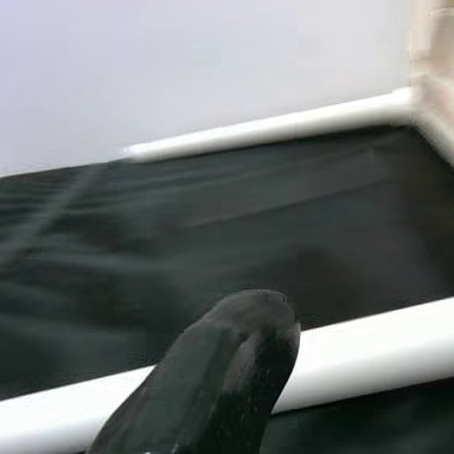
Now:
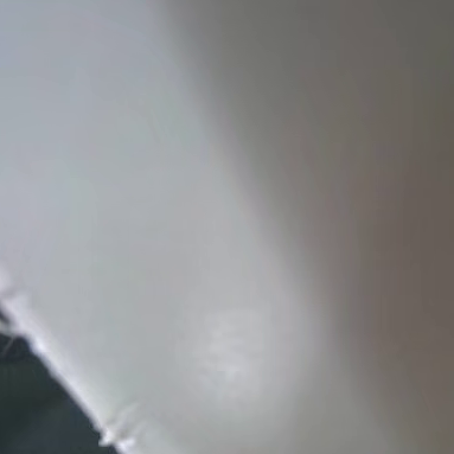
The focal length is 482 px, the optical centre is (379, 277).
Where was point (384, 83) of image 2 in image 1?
out of view
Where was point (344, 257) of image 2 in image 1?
out of view
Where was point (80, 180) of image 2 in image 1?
out of view
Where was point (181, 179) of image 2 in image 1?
out of view
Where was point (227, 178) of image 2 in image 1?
out of view
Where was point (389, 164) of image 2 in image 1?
out of view
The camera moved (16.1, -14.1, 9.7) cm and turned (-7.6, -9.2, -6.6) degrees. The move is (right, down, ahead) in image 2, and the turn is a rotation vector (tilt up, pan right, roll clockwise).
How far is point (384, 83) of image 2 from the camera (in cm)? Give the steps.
Same point in image 1: out of view, so can't triangulate
Depth ≈ 6.0 cm
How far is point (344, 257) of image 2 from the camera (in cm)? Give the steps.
Same point in image 1: out of view, so can't triangulate
Depth ≈ 7.1 cm
